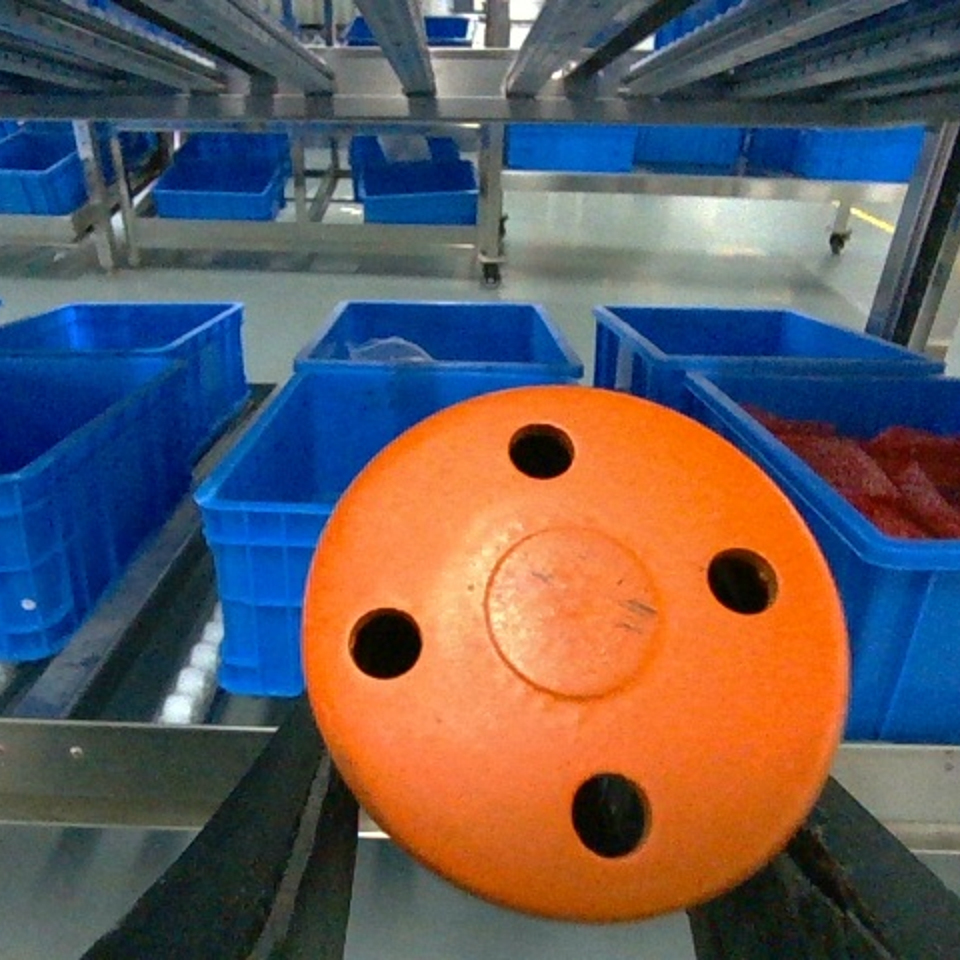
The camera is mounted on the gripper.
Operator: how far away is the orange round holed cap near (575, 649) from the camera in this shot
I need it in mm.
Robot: 65mm
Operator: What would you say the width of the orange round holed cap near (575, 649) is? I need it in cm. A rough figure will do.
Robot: 5cm
